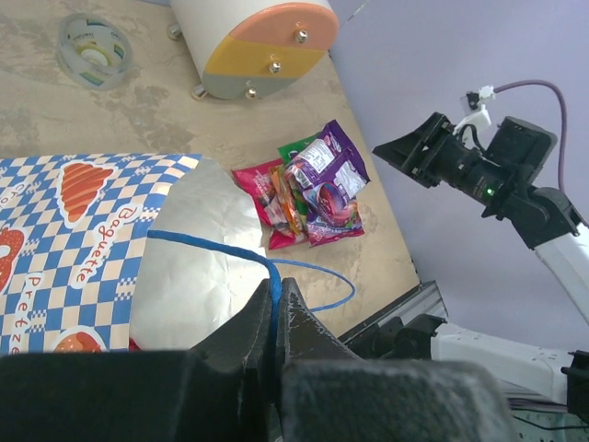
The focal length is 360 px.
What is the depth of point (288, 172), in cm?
57.3
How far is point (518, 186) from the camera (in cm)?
45.5
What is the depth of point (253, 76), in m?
0.620
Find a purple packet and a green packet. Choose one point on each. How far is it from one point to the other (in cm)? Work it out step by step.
Purple packet: pixel (329, 174), depth ≈ 60.3 cm
Green packet: pixel (289, 151), depth ≈ 61.2 cm
Gap in the image plane ≈ 7.9 cm
Depth gap = 61.2 - 60.3 = 0.9 cm
Straight-line distance = √(gap in the image plane² + depth gap²) = √(7.9² + 0.9²) = 8.0 cm
